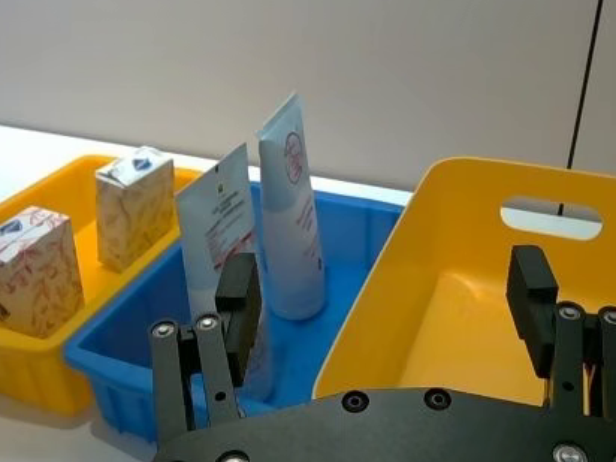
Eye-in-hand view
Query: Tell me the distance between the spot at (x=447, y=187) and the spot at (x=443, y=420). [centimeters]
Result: 34.5 centimeters
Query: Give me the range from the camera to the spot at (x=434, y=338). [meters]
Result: 0.434 meters
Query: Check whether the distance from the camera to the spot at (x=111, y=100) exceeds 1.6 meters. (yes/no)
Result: No
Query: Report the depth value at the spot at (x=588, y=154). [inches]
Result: 20.3 inches
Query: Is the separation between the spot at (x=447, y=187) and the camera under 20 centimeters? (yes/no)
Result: No
